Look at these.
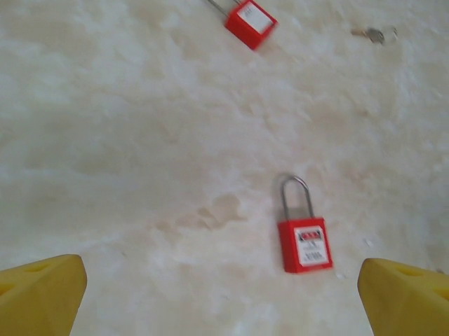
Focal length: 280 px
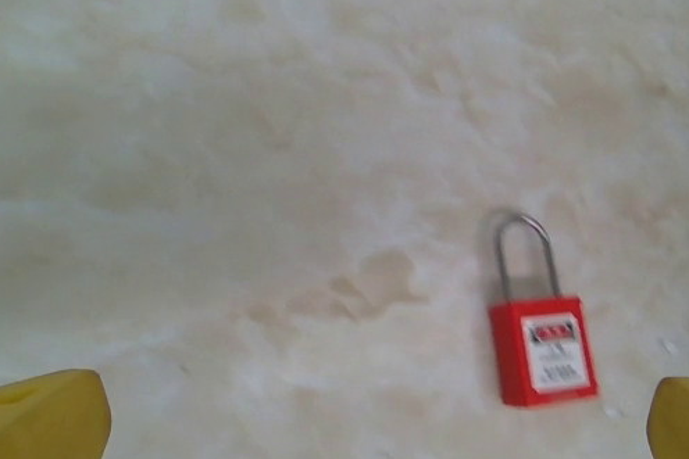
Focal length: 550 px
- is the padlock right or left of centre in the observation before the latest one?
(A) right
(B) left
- (A)
